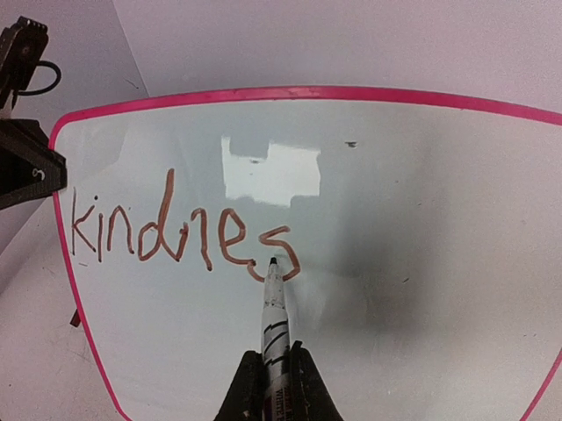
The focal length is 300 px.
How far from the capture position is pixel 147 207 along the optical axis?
15.4cm

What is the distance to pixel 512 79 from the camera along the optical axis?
346 mm

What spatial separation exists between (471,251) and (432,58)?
1.370 ft

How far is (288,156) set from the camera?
0.13 m

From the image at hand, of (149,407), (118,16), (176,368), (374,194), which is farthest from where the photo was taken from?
(118,16)

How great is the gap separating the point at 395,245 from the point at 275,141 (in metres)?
0.07

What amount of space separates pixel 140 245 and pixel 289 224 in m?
0.09

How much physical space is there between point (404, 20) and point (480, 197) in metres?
0.41

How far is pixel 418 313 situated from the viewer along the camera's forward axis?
136mm

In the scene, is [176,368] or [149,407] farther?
[149,407]

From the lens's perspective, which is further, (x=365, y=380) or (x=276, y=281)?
(x=365, y=380)

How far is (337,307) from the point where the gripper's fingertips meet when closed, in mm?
58

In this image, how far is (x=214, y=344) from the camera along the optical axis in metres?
0.17

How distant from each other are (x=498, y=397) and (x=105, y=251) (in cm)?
27.6

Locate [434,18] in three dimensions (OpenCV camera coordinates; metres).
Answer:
(0.242, -0.291, 0.350)

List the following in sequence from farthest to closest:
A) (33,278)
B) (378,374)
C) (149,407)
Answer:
(33,278) > (149,407) > (378,374)

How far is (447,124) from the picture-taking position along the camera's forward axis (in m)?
0.11

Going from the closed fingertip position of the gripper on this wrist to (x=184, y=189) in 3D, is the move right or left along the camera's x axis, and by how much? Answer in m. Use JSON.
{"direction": "left", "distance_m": 0.047}

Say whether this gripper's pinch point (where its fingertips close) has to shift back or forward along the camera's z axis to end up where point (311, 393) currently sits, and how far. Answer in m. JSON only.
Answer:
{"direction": "back", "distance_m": 0.028}

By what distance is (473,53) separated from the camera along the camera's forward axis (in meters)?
0.36

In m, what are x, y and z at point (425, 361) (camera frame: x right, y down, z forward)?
(0.085, 0.085, 0.141)

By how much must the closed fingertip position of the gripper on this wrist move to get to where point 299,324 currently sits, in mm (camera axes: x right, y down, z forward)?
(11, 8, 57)

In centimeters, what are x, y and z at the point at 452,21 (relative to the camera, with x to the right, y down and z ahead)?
(26.8, -28.5, 33.8)

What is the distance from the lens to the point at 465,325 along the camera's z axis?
13.1cm

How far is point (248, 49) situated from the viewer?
550mm

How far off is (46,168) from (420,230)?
21.7 cm
